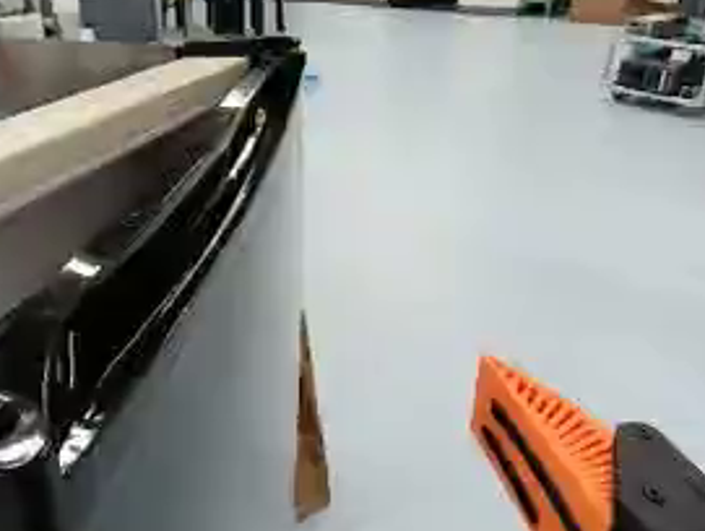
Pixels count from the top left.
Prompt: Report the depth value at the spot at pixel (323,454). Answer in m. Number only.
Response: 1.08

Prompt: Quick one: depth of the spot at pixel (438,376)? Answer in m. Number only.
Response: 1.43

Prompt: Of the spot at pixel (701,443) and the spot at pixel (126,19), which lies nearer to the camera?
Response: spot at pixel (701,443)

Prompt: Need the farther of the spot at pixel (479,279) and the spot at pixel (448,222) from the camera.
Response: spot at pixel (448,222)

